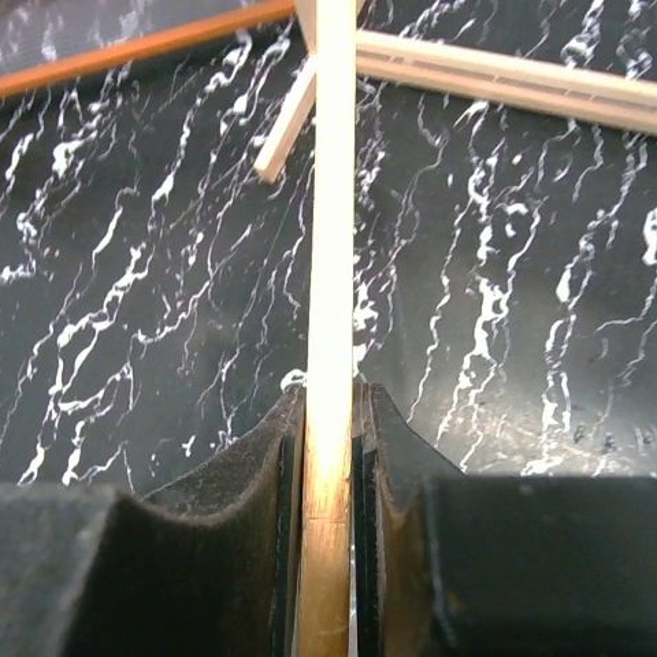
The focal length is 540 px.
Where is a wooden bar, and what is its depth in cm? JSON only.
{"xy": [325, 575], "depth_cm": 11.3}
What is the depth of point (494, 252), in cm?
43.9
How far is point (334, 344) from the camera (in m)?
0.13
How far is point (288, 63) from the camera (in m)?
0.53
